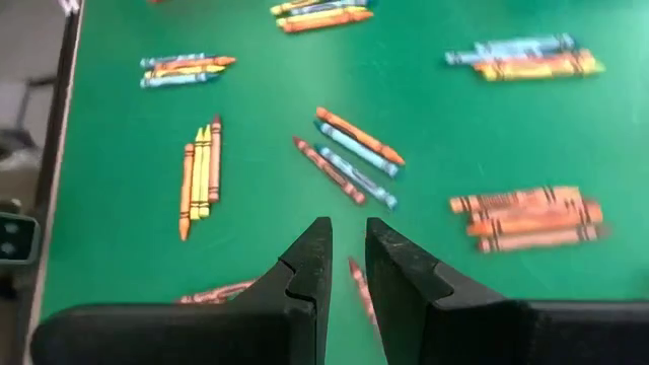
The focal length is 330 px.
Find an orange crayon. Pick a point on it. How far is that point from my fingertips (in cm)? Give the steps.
Where the fingertips would meet: pixel (353, 235), depth ≈ 10.9 cm
Orange crayon: pixel (346, 127), depth ≈ 29.3 cm
Forward = object depth - fingertip depth = 29.3 - 10.9 = 18.4 cm
Right of the fingertips ≈ 1.1 cm
Down from the fingertips ≈ -6.5 cm
Distance = √(forward² + right² + down²) = √(18.4² + 1.1² + (-6.5)²) = 19.5 cm
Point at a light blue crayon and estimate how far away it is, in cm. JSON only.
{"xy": [386, 166], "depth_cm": 27.4}
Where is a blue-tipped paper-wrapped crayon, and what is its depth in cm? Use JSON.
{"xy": [199, 77], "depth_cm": 34.6}
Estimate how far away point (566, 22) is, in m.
0.293
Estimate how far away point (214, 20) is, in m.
0.377
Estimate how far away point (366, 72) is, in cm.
31.6
